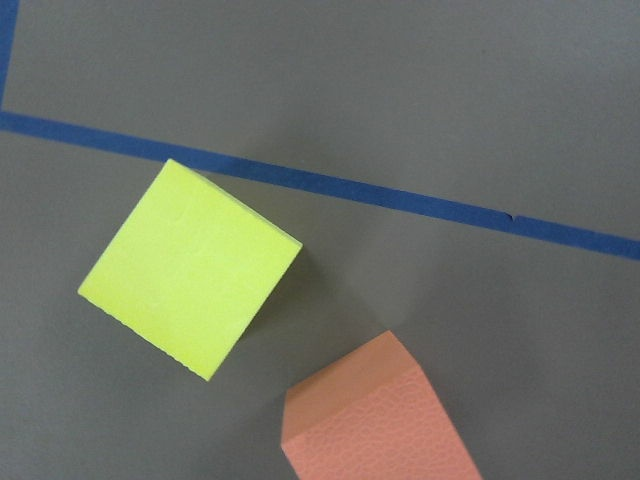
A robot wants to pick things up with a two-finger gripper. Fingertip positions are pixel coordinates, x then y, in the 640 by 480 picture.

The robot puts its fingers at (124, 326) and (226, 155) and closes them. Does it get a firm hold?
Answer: Yes

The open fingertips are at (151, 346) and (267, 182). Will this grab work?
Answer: Yes

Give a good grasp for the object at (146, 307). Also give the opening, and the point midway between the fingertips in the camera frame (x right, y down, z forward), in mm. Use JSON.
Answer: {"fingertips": [[129, 210], [285, 316]], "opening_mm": 83, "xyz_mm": [-50, 10, 205]}

